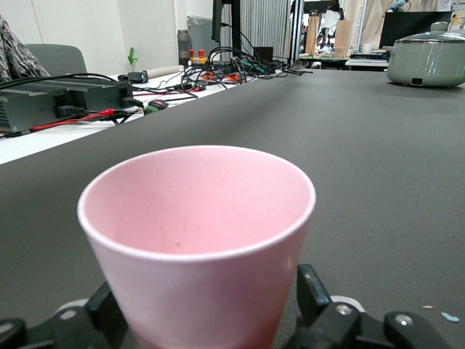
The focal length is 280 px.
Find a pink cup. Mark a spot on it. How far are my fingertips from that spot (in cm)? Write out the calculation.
Where the fingertips would meet: at (217, 284), depth ≈ 16.4 cm
Pink cup: at (196, 229), depth ≈ 14.2 cm
Ahead = object depth − fingertip depth = 14.2 − 16.4 = -2.2 cm
Right of the fingertips ≈ -0.9 cm
Down from the fingertips ≈ -3.6 cm
Distance = √(ahead² + right² + down²) = √((-2.2)² + (-0.9)² + (-3.6)²) = 4.3 cm
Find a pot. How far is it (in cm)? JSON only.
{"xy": [429, 58], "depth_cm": 86.7}
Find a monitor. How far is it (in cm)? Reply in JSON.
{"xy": [401, 25], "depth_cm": 253.2}
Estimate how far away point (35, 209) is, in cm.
23.8
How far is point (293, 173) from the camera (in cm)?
10.8
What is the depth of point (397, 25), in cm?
254.0
